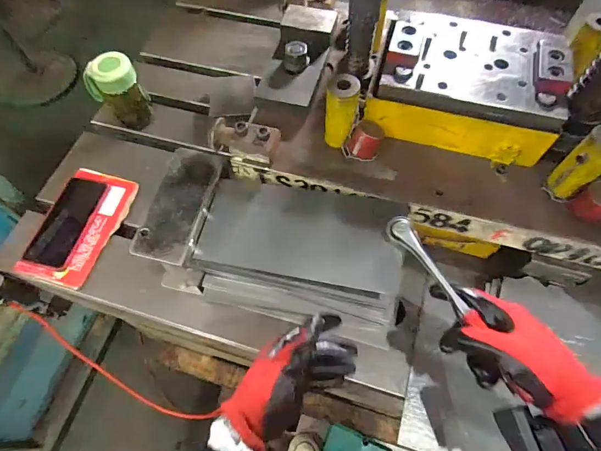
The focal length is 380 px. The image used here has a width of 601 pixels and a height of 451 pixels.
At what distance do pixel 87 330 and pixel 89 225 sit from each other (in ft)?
3.118

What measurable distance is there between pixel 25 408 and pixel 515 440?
134.6cm

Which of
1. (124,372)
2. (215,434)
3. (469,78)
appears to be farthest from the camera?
(124,372)

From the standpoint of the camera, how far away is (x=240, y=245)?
0.542 meters

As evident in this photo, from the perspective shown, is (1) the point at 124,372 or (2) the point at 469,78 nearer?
(2) the point at 469,78

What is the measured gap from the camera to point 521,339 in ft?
1.170

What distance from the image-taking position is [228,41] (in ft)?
2.846

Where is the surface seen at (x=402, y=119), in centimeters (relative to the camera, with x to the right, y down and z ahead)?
(13.4, -13.9, 50.6)

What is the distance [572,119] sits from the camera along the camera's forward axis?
1.669ft

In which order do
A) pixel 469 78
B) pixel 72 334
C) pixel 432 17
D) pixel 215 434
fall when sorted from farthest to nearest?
pixel 72 334, pixel 432 17, pixel 469 78, pixel 215 434

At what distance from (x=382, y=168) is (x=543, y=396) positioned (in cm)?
31.2

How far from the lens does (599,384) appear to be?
337mm

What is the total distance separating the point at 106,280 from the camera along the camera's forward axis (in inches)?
23.68

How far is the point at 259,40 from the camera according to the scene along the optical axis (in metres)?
0.873

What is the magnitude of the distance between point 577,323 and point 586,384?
21.6cm

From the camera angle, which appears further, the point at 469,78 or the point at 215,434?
the point at 469,78

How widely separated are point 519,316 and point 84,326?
56.67 inches

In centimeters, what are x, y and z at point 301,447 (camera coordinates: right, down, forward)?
(0.2, 67.0, 116.1)

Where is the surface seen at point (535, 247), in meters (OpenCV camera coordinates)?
(0.312, 0.029, 0.511)

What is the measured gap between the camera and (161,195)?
19.80 inches

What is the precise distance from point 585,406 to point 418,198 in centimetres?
28.5

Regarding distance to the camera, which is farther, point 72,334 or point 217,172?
point 72,334

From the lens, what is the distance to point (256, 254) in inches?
21.47
